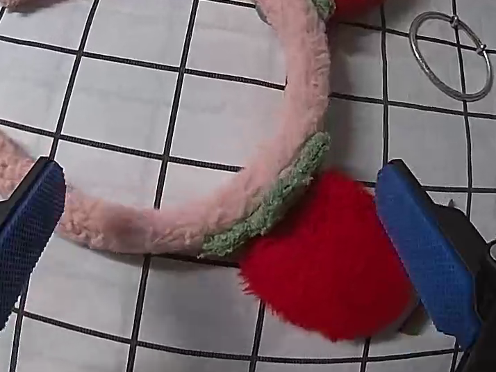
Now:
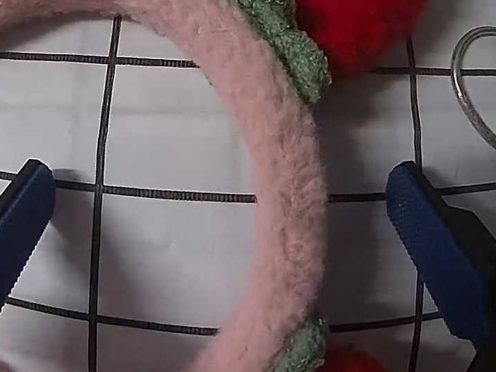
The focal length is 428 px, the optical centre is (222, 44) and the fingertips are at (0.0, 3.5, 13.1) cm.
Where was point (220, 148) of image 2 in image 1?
[262, 56]
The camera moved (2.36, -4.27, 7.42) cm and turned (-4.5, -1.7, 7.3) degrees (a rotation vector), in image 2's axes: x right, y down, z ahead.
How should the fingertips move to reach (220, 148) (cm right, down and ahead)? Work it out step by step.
Match in image 1: (262, 56)
Lens distortion: small
Without the rotation = (262, 56) rotated by (4.5, 1.7, -7.3) degrees = (274, 16)
Disparity in y = 16 - 148 = -132 px
Pixels from centre = 16 - 44 = -28 px
Depth = (focal length × move down - pixels from centre × move ahead) / disparity = (428 × (-4.27) - (-28) × 7.42) / (-132) = (-1827.56 - (-207.76)) / (-132) = -1619.8 / (-132) = 12.3 cm
Right of the camera = (x - centre x) × depth / focal length = (220 - 222) × 12.3 / 428 = -0.1 cm
Down from the camera = (y - centre y) × depth / focal length = (148 - 44) × 12.3 / 428 = 3.0 cm
Offset = (right, down, depth) - fingertips = (-0.1, 3.0, 12.3) - (0.0, 3.5, 13.1) = (-0.1, -0.5, -0.8) cm
Would the fingertips close on that exact spot? yes
